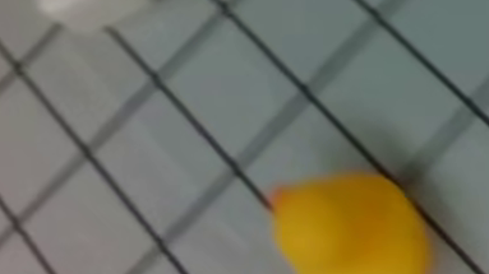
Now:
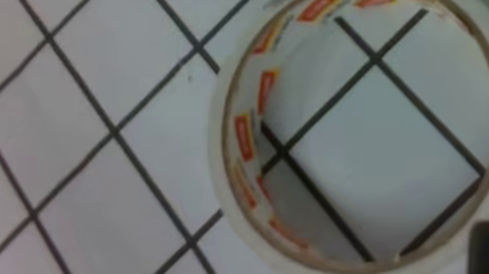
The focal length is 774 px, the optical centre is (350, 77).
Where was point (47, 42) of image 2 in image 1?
out of view
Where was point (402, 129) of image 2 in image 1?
out of view
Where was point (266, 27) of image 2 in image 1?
out of view
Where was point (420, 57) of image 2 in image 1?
out of view
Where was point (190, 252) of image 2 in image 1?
out of view
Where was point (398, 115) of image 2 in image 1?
out of view
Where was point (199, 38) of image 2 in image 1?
out of view
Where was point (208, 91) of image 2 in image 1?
out of view
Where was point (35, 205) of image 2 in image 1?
out of view
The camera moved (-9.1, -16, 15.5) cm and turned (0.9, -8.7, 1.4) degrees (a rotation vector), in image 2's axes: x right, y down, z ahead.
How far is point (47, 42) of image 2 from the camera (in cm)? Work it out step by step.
Match in image 1: out of view, so can't triangulate
Estimated depth ≈ 27.8 cm
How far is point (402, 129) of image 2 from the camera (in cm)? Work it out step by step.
Match in image 1: out of view, so can't triangulate
Estimated depth ≈ 22.3 cm
